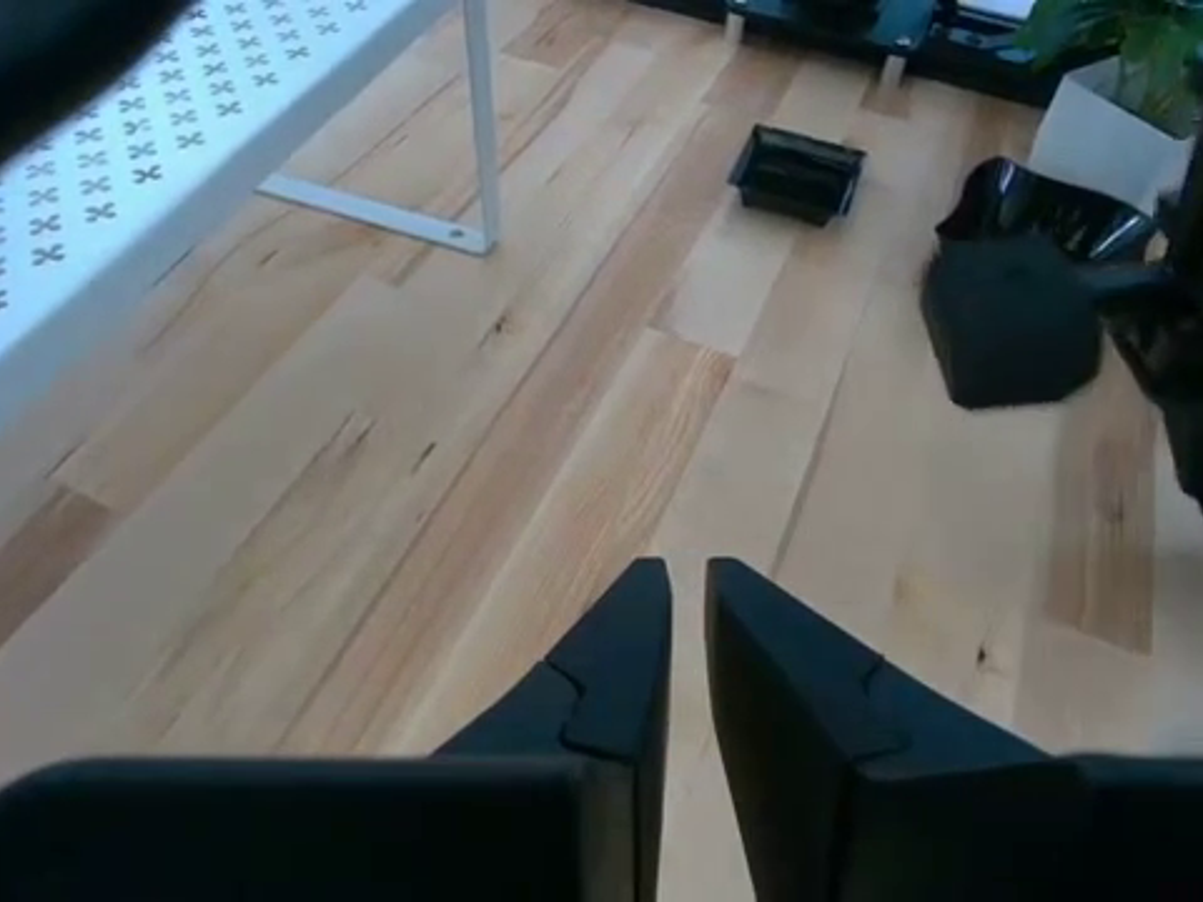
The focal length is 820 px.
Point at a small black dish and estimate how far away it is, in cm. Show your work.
Location: (798, 174)
Endpoints: (737, 160), (853, 191)
Size in pixels = sqrt((853 - 737)^2 + (191 - 160)^2) = 120 px
True size: about 6.3 cm
Depth = focal length * true size / size in pixels = 820 * 6.3 / 120 = 43.0 cm
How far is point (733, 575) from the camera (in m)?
0.100
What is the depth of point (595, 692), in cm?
6.8
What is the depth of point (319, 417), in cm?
32.4
